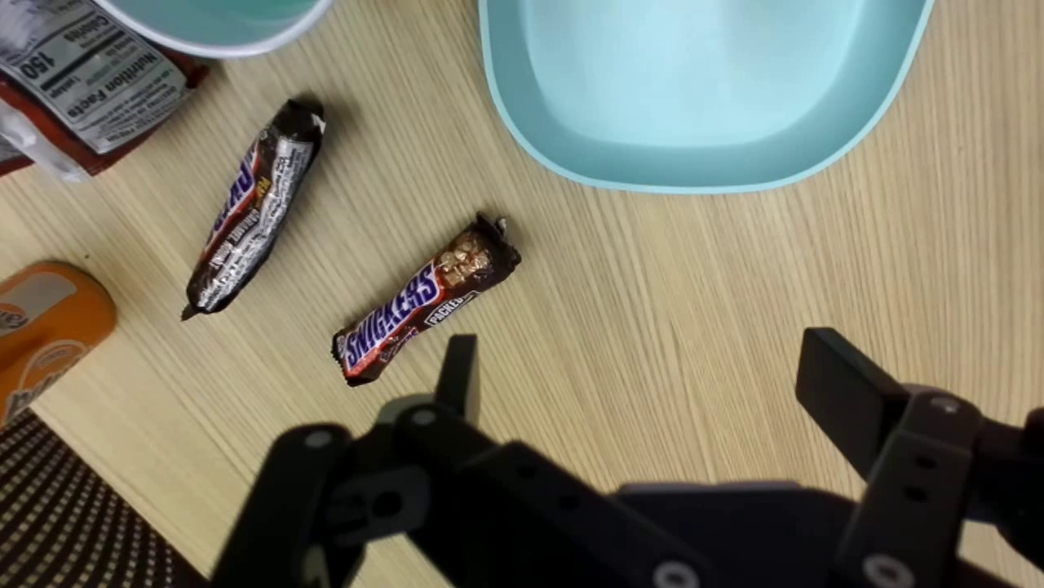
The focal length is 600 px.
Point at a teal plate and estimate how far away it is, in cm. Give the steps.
Pixel: (683, 96)
Endpoints: (493, 96), (893, 96)
Span in pixels = 893 − 493 = 400 px
Physical span ≈ 17.6 cm
Distance = focal length × physical span ÷ span in pixels = 600 × 17.6 ÷ 400 = 26.4 cm
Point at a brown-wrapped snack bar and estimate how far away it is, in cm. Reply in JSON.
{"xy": [476, 262], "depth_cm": 31.1}
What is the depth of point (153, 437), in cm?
40.4
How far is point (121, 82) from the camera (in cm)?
25.3
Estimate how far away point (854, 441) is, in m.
0.132
